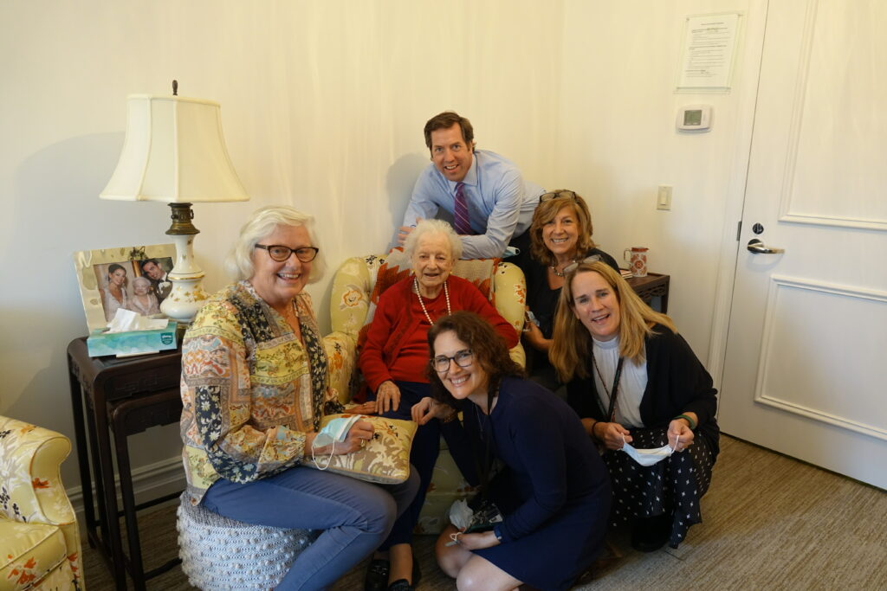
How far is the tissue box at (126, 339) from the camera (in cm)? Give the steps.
Edges: (87, 347), (178, 333)
Real size ≈ 26.4 cm
Size in pixels = √((178 − 87)² + (347 − 333)²) = 92 px
Focal length ≈ 630 px
Distance = focal length × real size ÷ size in pixels = 630 × 26.4 ÷ 92 = 180.8 cm
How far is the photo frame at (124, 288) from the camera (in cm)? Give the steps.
Edges: (73, 256), (175, 256)
Real size ≈ 33.8 cm
Size in pixels = 175 − 73 = 102 px
Distance = focal length × real size ÷ size in pixels = 630 × 33.8 ÷ 102 = 208.8 cm
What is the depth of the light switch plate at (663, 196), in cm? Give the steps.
Edges: (665, 185), (663, 210)
Real size ≈ 12.4 cm
Size in pixels = √((665 − 663)² + (210 − 185)²) = 25 px
Distance = focal length × real size ÷ size in pixels = 630 × 12.4 ÷ 25 = 312.5 cm
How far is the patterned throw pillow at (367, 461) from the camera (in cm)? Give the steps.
Edges: (305, 460), (409, 474)
Real size ≈ 28.5 cm
Size in pixels = √((409 − 305)² + (474 − 460)²) = 105 px
Distance = focal length × real size ÷ size in pixels = 630 × 28.5 ÷ 105 = 171.0 cm
